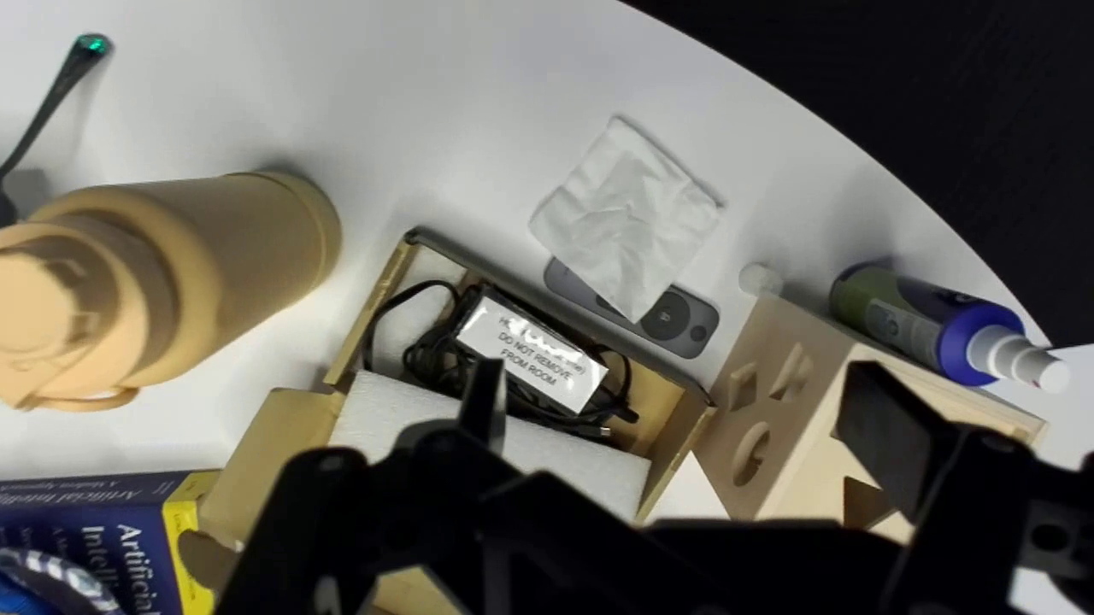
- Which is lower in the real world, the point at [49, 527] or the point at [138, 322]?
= point at [49, 527]
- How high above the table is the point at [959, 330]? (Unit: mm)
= 139
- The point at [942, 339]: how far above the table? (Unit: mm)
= 135
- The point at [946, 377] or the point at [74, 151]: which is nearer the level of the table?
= point at [74, 151]
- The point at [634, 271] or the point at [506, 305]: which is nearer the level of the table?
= point at [634, 271]
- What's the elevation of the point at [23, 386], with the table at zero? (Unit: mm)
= 254
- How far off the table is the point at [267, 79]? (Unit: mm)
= 0
